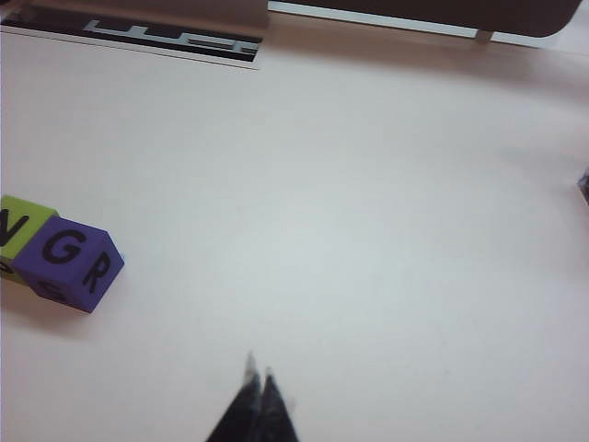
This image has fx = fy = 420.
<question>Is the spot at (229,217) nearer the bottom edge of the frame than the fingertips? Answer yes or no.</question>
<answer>No</answer>
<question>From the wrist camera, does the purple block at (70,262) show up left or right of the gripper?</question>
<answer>Left</answer>
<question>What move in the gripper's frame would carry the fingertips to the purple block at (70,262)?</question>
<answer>Left by 6.5 inches, down by 4.3 inches and forward by 7.3 inches</answer>
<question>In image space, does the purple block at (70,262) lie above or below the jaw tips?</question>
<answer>Above</answer>
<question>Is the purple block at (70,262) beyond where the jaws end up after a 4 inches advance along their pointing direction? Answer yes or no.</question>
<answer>Yes</answer>
